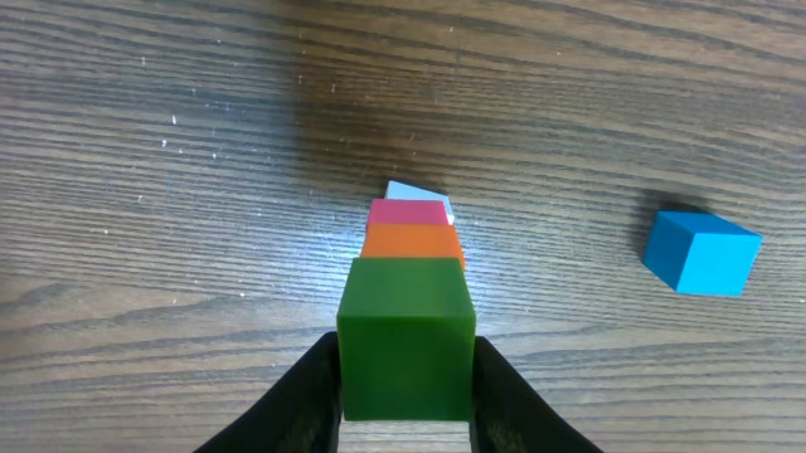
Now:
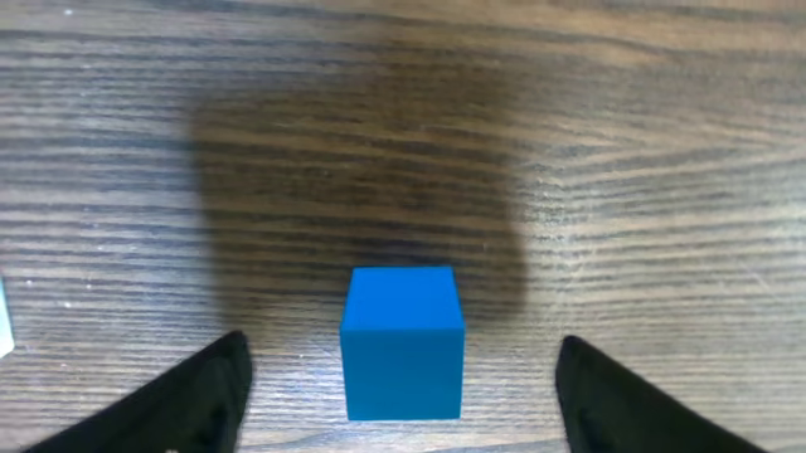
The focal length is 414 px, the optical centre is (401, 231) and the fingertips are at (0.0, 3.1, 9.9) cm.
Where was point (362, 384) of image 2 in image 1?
[699, 267]
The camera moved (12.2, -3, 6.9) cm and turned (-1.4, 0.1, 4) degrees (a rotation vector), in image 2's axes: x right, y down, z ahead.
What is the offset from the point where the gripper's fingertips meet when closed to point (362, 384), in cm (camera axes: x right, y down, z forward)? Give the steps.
Same point in image 1: (699, 267)
Lens distortion: small
Corrected for the turn = (699, 267) rotated by (1.4, -0.1, -4) degrees = (699, 236)
Disparity in x = 699 − 362 = 337 px
Pixels from centre = 699 − 401 = 298 px
Depth = (focal length × move right − pixels from centre × move ahead) / disparity = (414 × 12.2 − 298 × 6.9) / 337 = (5050.8 − 2056.2) / 337 = 2994.6 / 337 = 8.9 cm
Right of the camera = (x − centre x) × depth / focal length = (362 − 401) × 8.9 / 414 = -0.8 cm
Down from the camera = (y − centre y) × depth / focal length = (384 − 231) × 8.9 / 414 = 3.3 cm
From the fingertips = (right, down, depth) − fingertips = (-0.8, 3.3, 8.9) − (0.0, 3.1, 9.9) = (-0.8, 0.2, -1.0) cm
If I closed now, would that point be between the fingertips? yes
